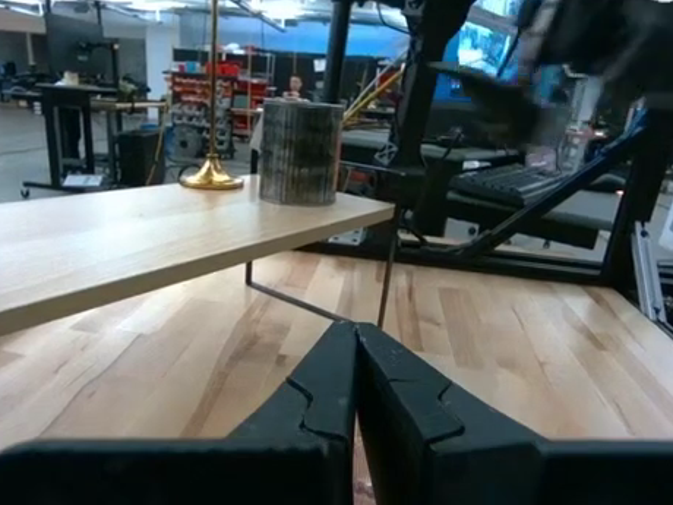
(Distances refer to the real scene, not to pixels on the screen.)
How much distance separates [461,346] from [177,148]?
2635 mm

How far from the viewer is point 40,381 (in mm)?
345

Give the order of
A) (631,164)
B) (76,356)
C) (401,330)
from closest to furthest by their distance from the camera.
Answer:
(76,356) < (401,330) < (631,164)

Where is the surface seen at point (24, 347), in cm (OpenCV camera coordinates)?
(-26.3, 8.0, 38.1)

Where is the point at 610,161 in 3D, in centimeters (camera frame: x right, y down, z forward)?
(36.6, -12.1, 65.0)

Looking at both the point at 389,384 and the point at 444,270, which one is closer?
the point at 389,384

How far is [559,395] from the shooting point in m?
0.393

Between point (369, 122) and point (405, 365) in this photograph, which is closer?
point (405, 365)

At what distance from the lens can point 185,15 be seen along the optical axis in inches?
118.78

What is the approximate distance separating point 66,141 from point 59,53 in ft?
1.520

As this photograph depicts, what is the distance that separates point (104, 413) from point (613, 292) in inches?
23.93

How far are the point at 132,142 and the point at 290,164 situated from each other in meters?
2.437

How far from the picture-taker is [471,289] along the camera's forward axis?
591mm

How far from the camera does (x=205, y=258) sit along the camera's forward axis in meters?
0.272

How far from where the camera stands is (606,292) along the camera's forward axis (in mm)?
623

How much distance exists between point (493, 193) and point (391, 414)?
74.6 cm

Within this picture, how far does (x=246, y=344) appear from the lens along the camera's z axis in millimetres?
417

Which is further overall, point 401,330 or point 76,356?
point 401,330

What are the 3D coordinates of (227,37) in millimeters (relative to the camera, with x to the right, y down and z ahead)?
(-685, -1347, 2932)

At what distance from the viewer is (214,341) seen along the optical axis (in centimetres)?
41.4

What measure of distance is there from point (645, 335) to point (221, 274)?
0.469m

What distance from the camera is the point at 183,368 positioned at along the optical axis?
14.85 inches

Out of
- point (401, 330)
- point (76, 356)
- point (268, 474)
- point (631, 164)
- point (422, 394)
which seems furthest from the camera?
point (631, 164)
